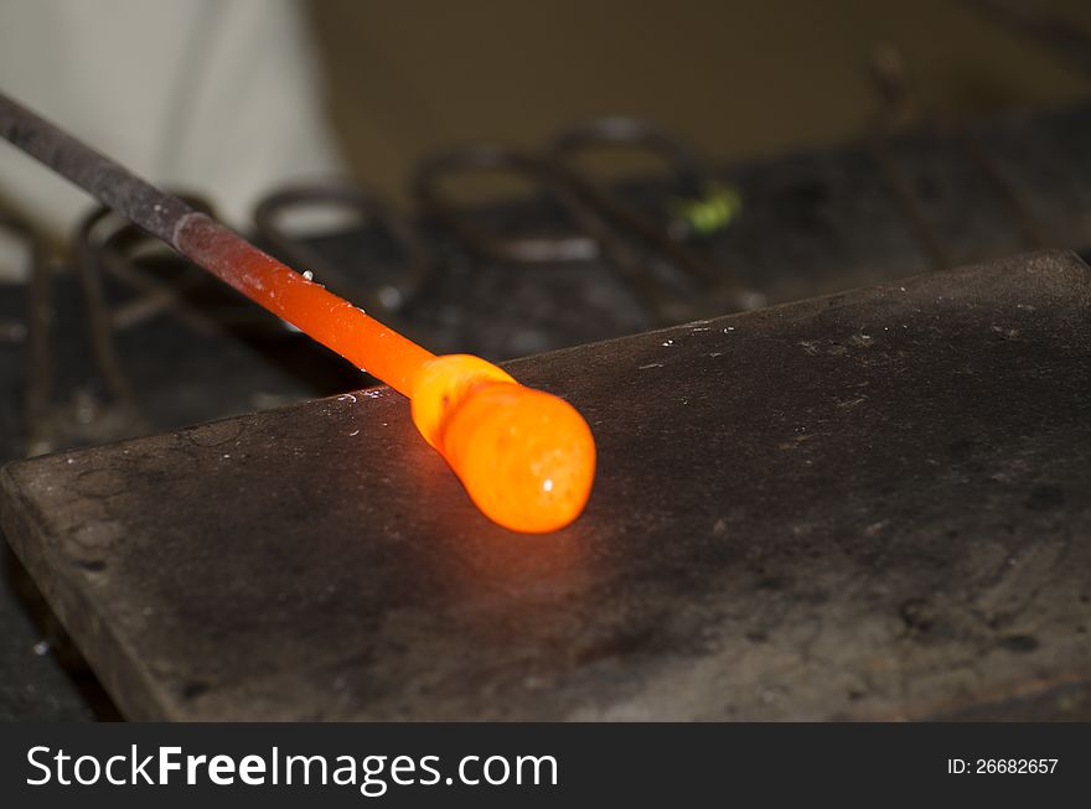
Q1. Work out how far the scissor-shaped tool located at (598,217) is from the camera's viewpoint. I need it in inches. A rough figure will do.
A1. Its depth is about 44 in.

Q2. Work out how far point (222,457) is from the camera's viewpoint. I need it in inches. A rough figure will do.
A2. Its depth is about 30 in.

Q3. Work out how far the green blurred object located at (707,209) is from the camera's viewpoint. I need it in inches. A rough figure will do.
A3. Its depth is about 44 in.

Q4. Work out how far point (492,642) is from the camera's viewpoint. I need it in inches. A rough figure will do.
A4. Its depth is about 28 in.

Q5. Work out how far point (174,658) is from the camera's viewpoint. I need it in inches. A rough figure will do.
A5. Its depth is about 28 in.

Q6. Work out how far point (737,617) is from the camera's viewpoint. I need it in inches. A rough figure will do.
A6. Its depth is about 28 in.

